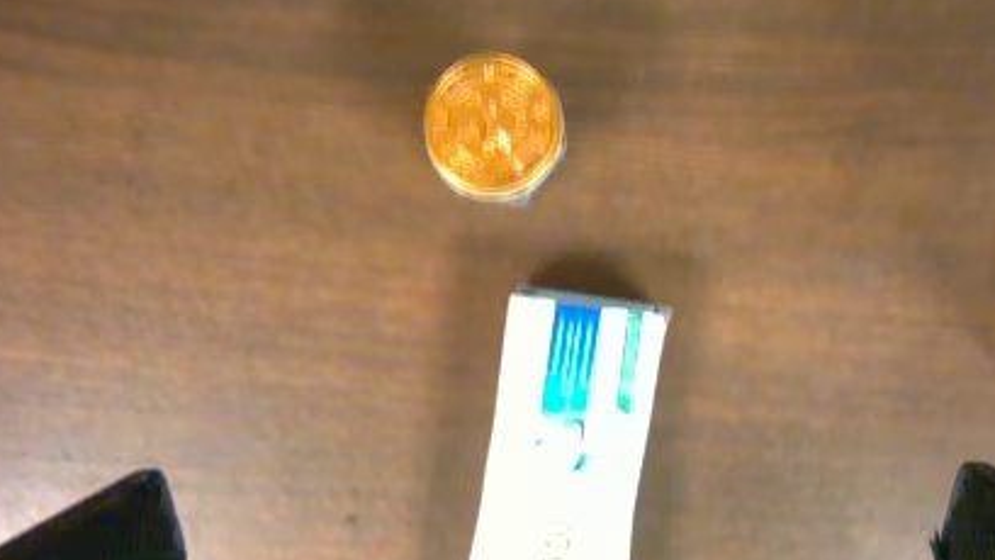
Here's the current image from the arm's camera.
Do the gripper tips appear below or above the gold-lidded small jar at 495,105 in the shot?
below

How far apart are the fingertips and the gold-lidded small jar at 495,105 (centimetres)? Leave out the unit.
14.7

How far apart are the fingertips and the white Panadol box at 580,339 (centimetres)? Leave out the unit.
14.2

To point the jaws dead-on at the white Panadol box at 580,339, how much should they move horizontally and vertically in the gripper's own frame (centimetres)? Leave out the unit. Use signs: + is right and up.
[0.3, -6.2]

